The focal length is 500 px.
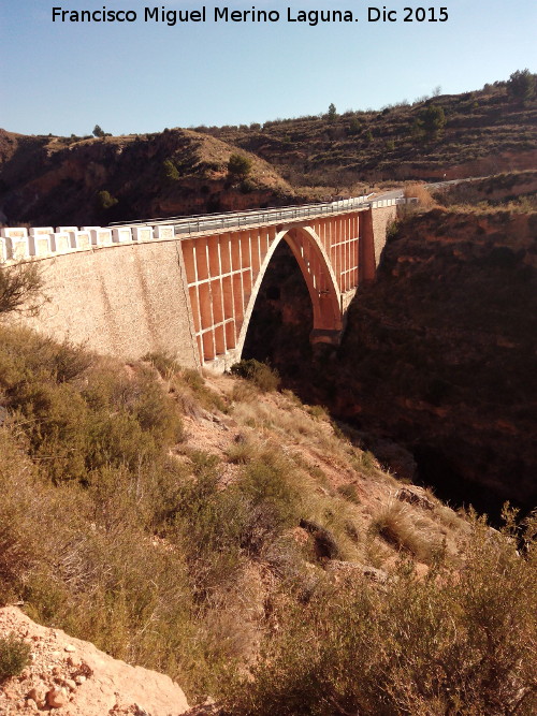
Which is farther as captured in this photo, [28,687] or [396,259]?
[396,259]

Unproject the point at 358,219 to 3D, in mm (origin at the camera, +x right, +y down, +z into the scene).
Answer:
(6182, -9550, 34594)

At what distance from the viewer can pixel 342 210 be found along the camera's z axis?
99.1 ft

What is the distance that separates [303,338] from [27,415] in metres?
30.2

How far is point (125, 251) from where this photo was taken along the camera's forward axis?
570 inches

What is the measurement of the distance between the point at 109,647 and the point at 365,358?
30098 mm

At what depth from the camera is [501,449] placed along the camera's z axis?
25719mm

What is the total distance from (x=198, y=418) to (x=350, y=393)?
2002 cm

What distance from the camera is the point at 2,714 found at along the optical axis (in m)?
3.32

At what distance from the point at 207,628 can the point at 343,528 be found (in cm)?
553

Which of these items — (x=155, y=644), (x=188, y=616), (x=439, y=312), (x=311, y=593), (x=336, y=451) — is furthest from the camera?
(x=439, y=312)

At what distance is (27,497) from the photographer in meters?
4.93

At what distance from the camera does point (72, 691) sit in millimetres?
3605

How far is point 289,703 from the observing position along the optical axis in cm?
396

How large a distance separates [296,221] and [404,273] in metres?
14.1

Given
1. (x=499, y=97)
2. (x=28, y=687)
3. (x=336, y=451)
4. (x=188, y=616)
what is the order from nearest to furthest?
(x=28, y=687)
(x=188, y=616)
(x=336, y=451)
(x=499, y=97)

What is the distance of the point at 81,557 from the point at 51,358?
5.23 metres

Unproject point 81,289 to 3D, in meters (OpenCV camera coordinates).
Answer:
(-4.74, -1.74, 12.70)

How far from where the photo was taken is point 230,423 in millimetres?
14531

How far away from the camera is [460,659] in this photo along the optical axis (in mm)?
3760

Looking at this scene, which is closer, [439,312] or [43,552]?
[43,552]

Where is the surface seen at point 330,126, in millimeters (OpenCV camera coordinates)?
(8991, -33774, 73062)

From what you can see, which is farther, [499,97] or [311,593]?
[499,97]
